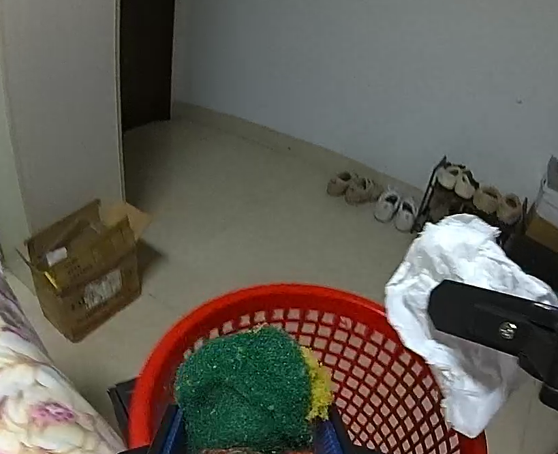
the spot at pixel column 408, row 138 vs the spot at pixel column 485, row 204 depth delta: 0.31 m.
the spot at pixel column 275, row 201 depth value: 1.71 m.
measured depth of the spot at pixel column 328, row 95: 1.91 m.
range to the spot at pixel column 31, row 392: 0.17 m.
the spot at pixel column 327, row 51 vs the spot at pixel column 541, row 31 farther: The spot at pixel column 327, row 51.
